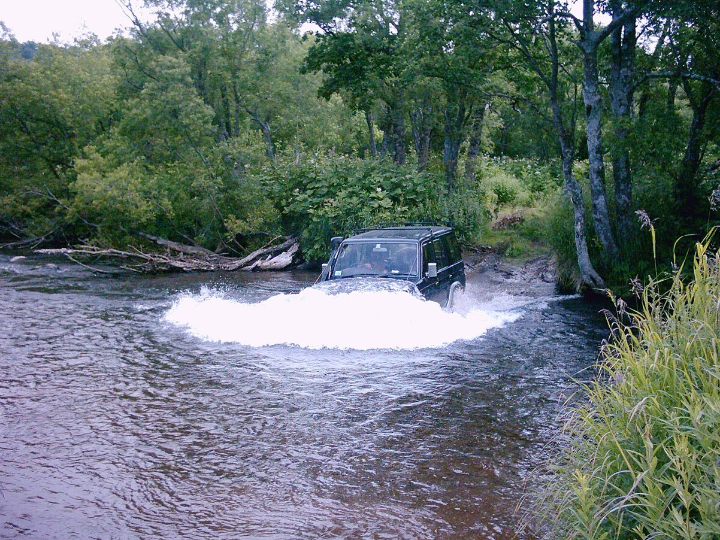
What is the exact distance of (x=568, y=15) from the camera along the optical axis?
1483cm

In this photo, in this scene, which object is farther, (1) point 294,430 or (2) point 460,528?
(1) point 294,430

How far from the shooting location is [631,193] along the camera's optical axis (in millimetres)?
15703

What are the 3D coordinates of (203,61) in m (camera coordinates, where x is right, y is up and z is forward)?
(-7.13, 9.54, 29.58)

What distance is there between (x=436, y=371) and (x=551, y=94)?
9.23 m

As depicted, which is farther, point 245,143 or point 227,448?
point 245,143

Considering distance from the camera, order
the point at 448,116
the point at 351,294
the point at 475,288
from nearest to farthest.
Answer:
the point at 351,294
the point at 475,288
the point at 448,116

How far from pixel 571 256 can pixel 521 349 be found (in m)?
6.49

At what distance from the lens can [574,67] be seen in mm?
18295

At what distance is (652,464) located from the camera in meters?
3.72

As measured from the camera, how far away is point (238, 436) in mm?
7445

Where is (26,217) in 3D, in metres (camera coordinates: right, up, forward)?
(-16.02, 2.55, 31.10)

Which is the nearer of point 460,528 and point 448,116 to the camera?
point 460,528

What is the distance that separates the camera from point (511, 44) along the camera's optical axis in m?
16.6

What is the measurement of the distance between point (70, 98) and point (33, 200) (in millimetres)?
4956

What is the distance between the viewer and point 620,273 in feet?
49.5

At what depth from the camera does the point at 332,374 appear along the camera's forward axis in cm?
975

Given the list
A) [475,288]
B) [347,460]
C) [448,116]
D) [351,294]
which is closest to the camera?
[347,460]

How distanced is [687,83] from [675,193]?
2.69 metres

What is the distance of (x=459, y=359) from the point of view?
34.5 feet

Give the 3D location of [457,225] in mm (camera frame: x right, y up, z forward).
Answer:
(3296, 1480, 21642)

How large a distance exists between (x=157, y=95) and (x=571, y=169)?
1792cm

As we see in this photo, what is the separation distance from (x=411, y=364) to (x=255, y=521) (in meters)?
5.05
